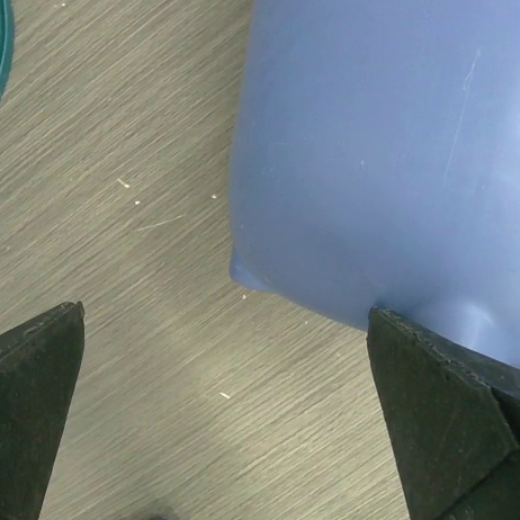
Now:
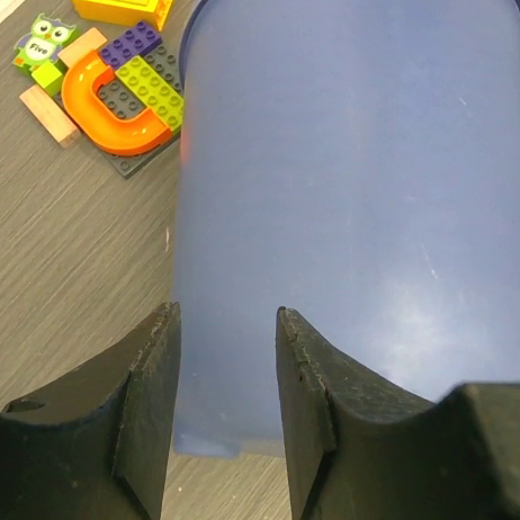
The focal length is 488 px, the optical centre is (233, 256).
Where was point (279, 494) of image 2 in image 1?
[361, 333]
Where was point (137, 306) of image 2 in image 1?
[241, 67]
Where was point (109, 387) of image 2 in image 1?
on the gripper
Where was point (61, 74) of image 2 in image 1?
out of view
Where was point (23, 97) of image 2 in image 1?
out of view
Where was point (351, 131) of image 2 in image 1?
out of view
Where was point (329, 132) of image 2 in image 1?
out of view
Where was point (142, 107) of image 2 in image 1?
out of view
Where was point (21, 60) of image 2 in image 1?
out of view
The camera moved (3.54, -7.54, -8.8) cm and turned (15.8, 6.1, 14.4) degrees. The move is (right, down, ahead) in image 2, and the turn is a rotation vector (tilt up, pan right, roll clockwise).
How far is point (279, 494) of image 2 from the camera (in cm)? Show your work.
Match in image 1: (361, 333)
Lens distortion: small
Corrected for the turn = (361, 333) rotated by (-15.8, -6.1, -14.4) degrees = (348, 445)
Shift in x = 348 - 279 = 69 px
Pixels from centre = 348 - 233 = 115 px
Depth = (focal length * move right - pixels from centre * move ahead) / shift = (488 * 3.54 - 115 * (-8.8)) / 69 = (1727.52 - (-1012)) / 69 = 2739.52 / 69 = 39.7 cm
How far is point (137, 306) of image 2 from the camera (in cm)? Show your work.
Match in image 1: (241, 67)
Lens distortion: small
Corrected for the turn = (241, 67) rotated by (-15.8, -6.1, -14.4) degrees = (162, 218)
Shift in y = 218 - 306 = -88 px
Pixels from centre = 218 - 256 = -38 px
Depth = (focal length * move down - pixels from centre * move ahead) / shift = (488 * (-7.54) - (-38) * (-8.8)) / (-88) = (-3679.52 - 334.4) / (-88) = -4013.92 / (-88) = 45.6 cm
